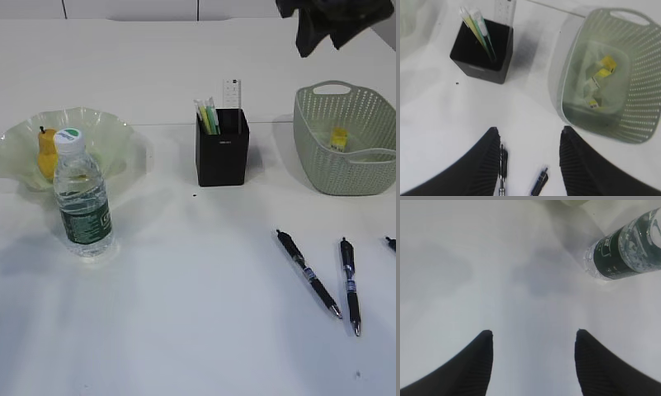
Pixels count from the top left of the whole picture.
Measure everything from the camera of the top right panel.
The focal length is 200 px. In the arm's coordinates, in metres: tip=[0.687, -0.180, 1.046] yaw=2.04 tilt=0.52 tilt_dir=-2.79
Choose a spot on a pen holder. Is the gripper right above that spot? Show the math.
Pen holder: at (481, 53)
Spot straight below the gripper: (518, 116)
Error right in the picture ≈ -0.056 m
Error up in the picture ≈ 0.095 m
Picture right, in the arm's axes = (cos(yaw), sin(yaw)) = (cos(2.04), sin(2.04)) = (-0.452, 0.892)
Picture up, in the arm's axes = (-sin(yaw), cos(yaw)) = (-0.892, -0.452)
Move = error right × picture right + error up × picture up = -0.056 × (-0.452, 0.892) + 0.095 × (-0.892, -0.452) = (-0.059, -0.093) m
New position = tip + move = (0.687, -0.180) + (-0.059, -0.093) = (0.628, -0.273) m
Distance to move = √((-0.059)² + (-0.093)²) = 0.110 m
Lined up (within 0.02 m)? 0.110 ≥ 0.02, so no
